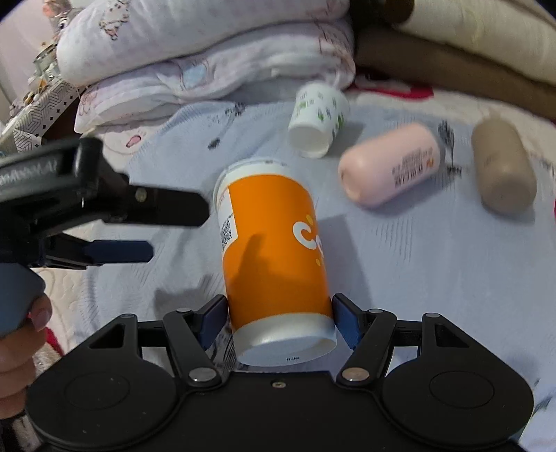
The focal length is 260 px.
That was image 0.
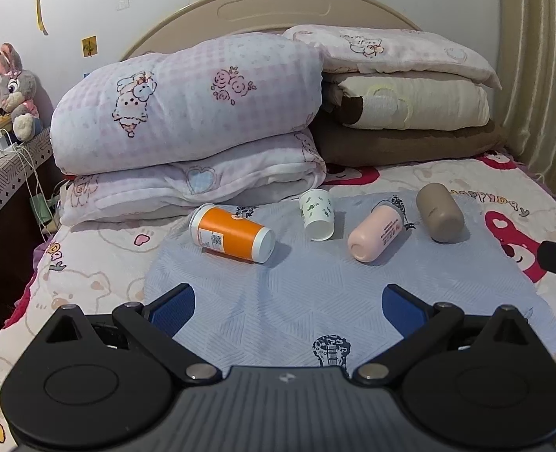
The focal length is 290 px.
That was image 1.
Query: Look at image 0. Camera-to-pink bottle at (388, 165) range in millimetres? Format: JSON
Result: {"answer_mm": 206}
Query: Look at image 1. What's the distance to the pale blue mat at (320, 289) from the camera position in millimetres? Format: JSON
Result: {"answer_mm": 438}
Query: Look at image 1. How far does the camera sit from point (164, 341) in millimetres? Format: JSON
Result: {"answer_mm": 74}
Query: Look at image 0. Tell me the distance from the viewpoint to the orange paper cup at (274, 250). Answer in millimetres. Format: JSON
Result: {"answer_mm": 127}
